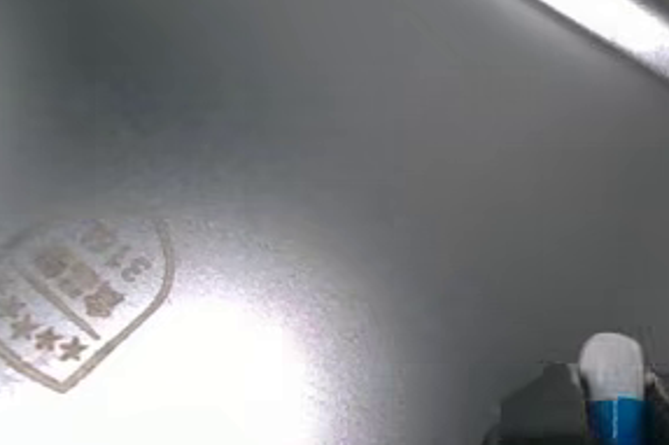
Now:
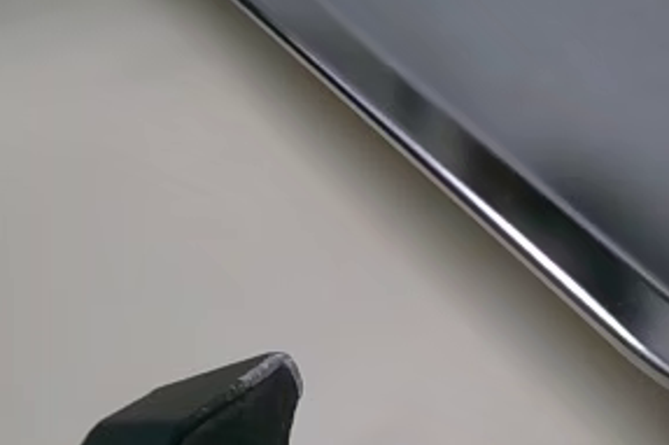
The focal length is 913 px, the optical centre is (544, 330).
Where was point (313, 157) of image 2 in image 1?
out of view
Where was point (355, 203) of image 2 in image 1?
out of view
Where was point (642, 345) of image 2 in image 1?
out of view
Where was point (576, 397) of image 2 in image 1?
out of view
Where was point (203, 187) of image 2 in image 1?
out of view
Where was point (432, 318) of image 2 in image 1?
out of view
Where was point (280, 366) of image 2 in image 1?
on the gripper
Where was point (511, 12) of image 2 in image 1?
out of view
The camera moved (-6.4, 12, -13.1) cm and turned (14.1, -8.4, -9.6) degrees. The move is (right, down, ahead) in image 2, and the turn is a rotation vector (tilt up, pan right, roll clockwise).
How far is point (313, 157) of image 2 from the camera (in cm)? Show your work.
Same point in image 1: out of view, so can't triangulate
Depth by eye: about 18.2 cm
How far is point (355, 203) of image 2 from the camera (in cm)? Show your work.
Same point in image 1: out of view, so can't triangulate
Depth by eye: about 17.4 cm
